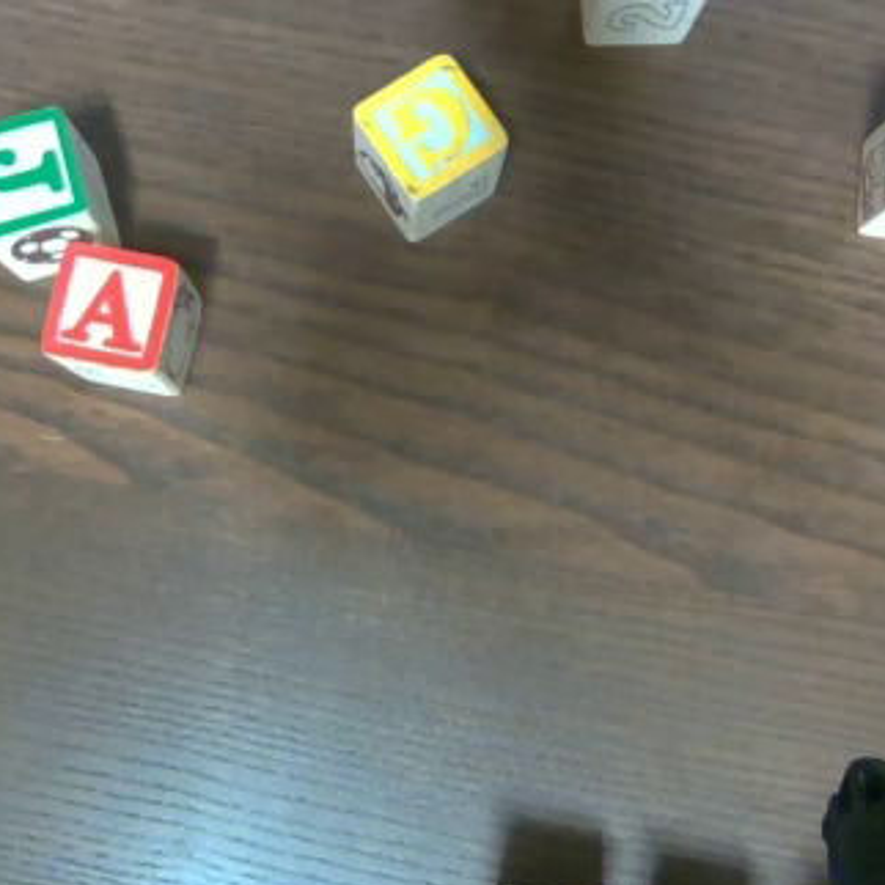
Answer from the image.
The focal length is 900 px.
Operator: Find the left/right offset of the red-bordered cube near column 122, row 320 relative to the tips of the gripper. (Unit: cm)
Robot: left: 6.6 cm
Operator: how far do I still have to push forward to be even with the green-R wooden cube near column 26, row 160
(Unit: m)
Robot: 0.170 m
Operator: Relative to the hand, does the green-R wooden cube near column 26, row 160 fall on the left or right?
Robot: left
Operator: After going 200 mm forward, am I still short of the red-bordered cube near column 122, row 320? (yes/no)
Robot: no
